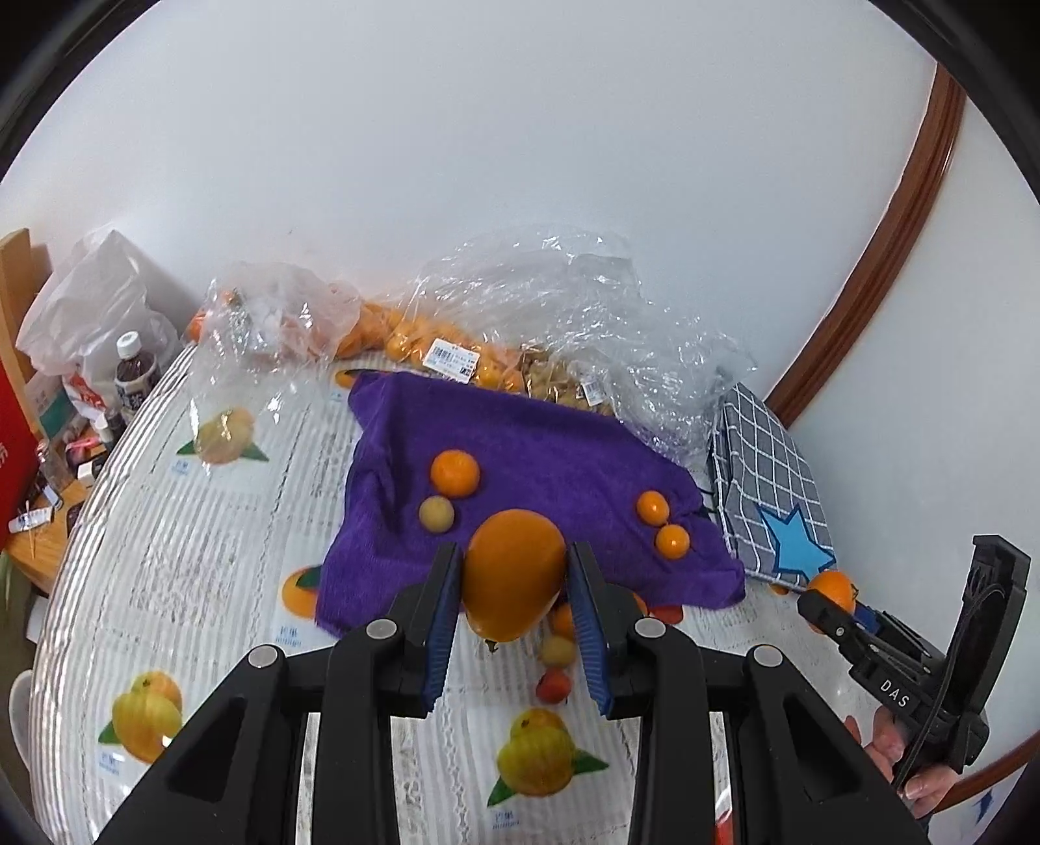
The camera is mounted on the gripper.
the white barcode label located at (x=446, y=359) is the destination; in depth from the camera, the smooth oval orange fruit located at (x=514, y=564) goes farther
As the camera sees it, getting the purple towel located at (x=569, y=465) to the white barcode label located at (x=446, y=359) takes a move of 13.4 cm to the left, 11.9 cm up and 3.0 cm forward.
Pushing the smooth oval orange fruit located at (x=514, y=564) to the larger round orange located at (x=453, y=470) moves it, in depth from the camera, farther
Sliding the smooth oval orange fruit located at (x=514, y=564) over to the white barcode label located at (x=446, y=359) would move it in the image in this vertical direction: up.
